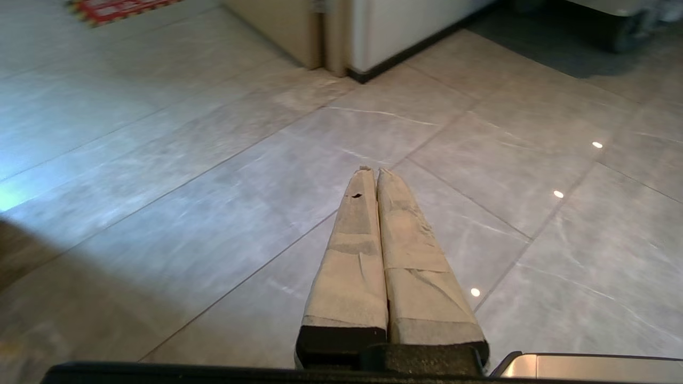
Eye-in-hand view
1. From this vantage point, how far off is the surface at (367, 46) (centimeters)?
122.7cm
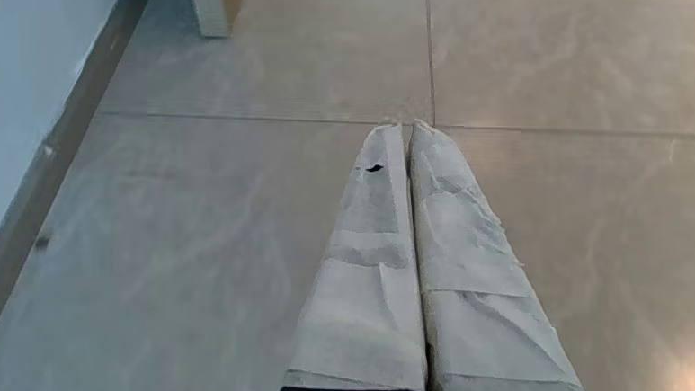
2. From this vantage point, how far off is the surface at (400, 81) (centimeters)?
109.9cm
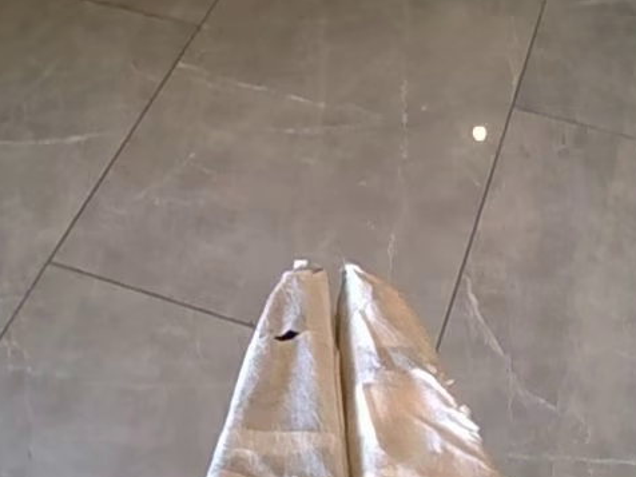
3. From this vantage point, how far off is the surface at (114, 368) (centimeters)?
83.1cm
